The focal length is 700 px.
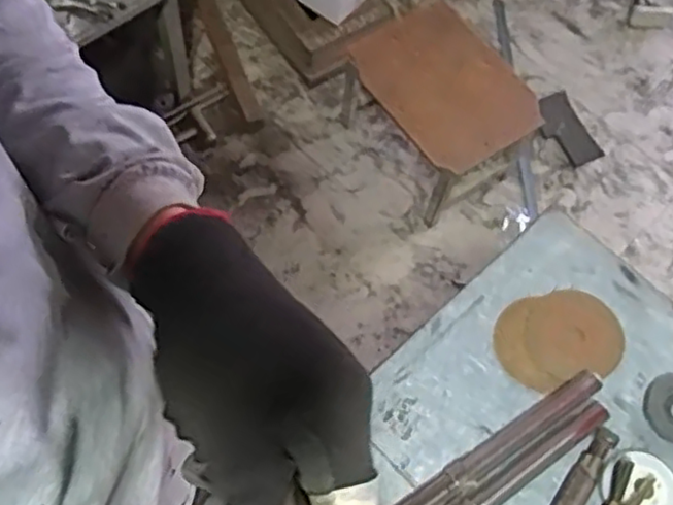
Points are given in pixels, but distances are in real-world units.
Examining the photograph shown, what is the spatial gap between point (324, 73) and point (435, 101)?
0.358 m

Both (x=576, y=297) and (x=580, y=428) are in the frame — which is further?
(x=576, y=297)

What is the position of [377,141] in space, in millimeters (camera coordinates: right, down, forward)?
(99, -270, 1786)

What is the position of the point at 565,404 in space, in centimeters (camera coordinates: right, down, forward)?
(18.8, 12.7, 57.9)

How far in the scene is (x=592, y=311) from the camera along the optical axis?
628 millimetres

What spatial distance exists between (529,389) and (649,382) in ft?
0.338

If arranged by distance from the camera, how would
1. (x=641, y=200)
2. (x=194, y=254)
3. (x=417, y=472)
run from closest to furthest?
(x=194, y=254), (x=417, y=472), (x=641, y=200)

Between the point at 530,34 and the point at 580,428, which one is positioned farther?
the point at 530,34

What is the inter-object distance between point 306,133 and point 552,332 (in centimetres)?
123.1

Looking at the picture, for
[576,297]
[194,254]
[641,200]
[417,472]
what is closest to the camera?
[194,254]

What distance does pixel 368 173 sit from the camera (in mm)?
1739

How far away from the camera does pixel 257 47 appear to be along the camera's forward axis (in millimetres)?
1920

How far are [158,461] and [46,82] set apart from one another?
0.713 feet

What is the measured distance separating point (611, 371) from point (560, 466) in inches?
3.96

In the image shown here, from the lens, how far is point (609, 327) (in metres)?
0.624

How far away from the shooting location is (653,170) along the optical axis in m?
1.825

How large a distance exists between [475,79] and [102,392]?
54.46 inches

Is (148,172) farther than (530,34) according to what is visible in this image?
No

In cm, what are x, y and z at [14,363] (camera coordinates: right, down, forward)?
(-12.9, 4.4, 27.0)

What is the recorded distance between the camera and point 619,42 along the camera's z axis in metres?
2.051

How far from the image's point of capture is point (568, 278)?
644 millimetres

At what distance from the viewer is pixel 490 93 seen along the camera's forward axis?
1561mm

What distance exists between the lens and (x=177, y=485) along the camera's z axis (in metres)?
0.485
